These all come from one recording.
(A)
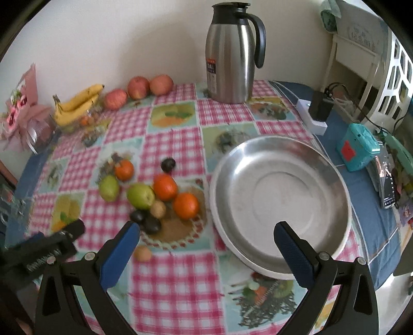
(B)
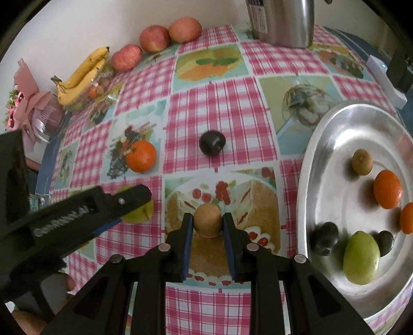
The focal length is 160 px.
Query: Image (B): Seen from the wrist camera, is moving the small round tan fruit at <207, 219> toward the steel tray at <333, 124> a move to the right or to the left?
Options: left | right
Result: right
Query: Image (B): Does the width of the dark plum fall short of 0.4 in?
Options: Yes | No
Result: No
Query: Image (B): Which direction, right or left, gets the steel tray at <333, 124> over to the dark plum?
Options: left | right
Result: left
